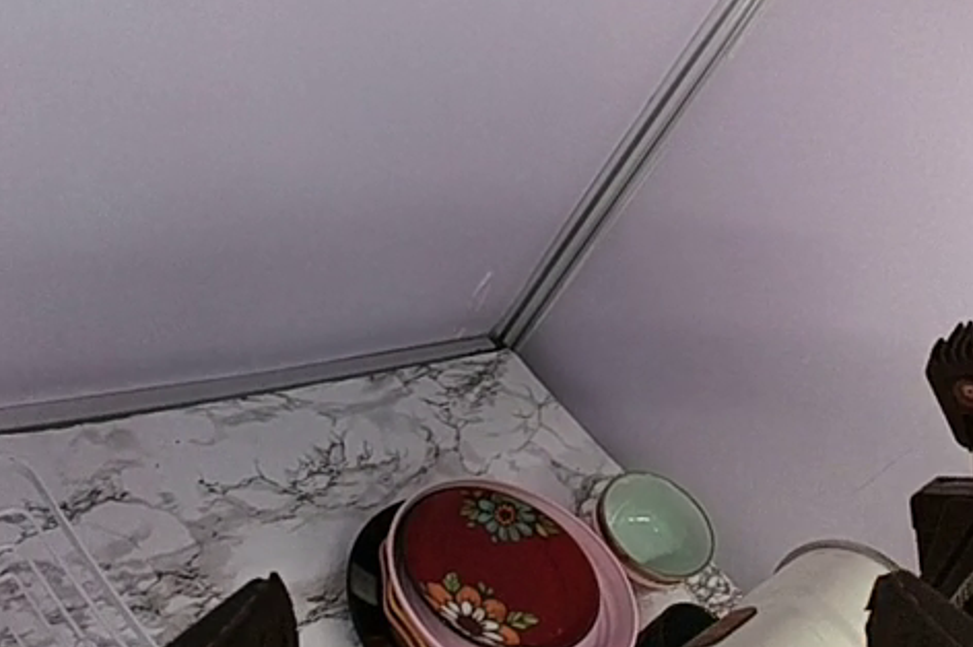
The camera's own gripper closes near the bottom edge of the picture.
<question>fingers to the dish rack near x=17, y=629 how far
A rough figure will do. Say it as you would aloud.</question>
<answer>forty-one centimetres</answer>
